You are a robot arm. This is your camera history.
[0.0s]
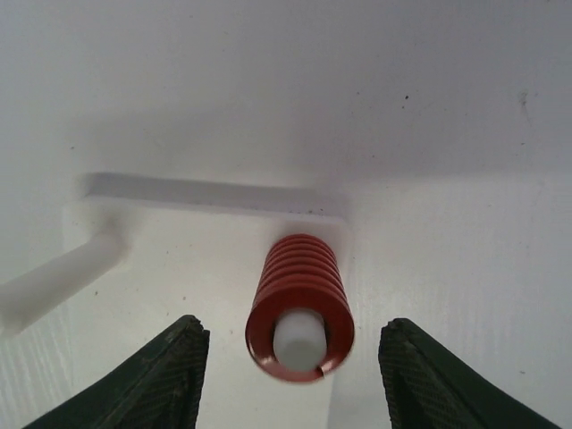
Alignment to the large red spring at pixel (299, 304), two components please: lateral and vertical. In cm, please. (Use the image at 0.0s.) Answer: 0.3 cm to the right and 0.8 cm up
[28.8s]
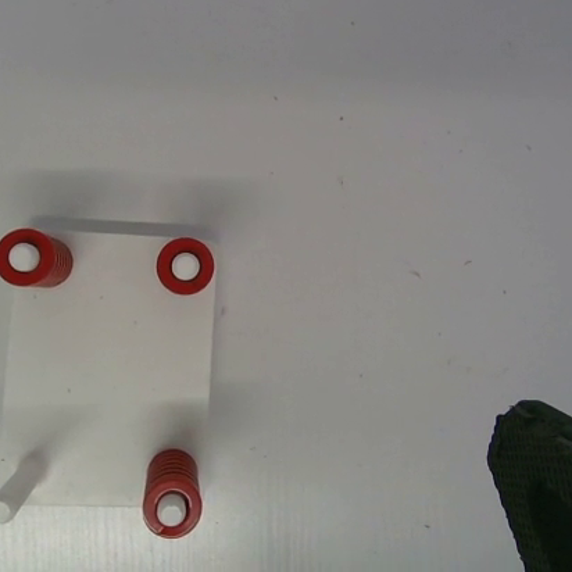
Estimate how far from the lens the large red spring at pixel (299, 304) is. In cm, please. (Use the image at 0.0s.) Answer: about 9.5 cm
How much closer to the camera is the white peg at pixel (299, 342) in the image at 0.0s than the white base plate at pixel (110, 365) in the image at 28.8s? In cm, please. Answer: 23.3 cm
